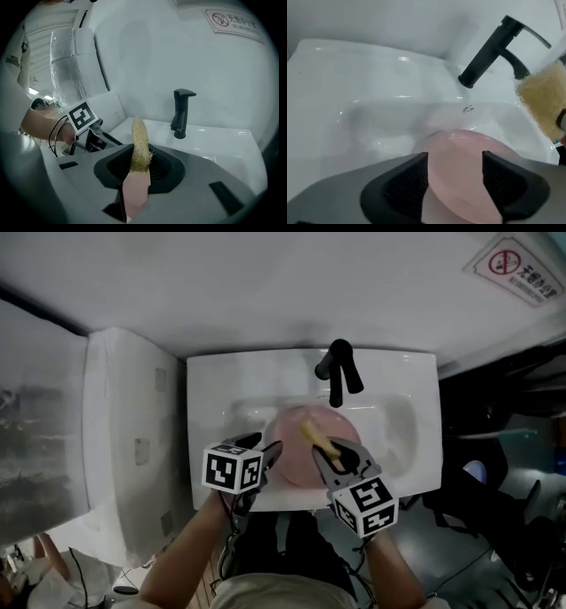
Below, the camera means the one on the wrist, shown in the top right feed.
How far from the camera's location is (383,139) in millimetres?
231

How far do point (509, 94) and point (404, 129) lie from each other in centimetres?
38.0

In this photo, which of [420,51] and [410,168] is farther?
[420,51]

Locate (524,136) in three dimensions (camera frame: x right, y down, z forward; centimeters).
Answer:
(36.6, 10.7, 33.9)

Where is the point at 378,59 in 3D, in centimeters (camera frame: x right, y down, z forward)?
(-9.2, -9.5, 19.9)

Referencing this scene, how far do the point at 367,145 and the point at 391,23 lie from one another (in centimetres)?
23.4

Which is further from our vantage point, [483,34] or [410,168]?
[483,34]

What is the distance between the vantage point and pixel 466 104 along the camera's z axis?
0.259 metres

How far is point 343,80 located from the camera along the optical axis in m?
0.159

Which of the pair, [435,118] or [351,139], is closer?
[351,139]

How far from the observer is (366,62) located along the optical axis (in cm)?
18.7

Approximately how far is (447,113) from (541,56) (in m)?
0.552

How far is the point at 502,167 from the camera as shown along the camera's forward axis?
2.33 inches

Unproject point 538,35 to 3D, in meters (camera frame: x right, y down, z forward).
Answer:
(0.182, -0.126, 0.109)

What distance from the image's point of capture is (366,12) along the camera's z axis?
0.508ft

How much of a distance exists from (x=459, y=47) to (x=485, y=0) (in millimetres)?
131

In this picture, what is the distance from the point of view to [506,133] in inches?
15.03

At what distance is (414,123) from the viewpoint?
243 millimetres

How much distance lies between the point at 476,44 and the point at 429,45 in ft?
0.433

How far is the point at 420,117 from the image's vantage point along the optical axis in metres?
0.237

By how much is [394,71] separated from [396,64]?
0.053ft

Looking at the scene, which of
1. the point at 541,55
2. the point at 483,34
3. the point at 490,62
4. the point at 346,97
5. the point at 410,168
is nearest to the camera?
the point at 410,168

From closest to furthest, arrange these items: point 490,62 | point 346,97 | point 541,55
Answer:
point 346,97 < point 490,62 < point 541,55
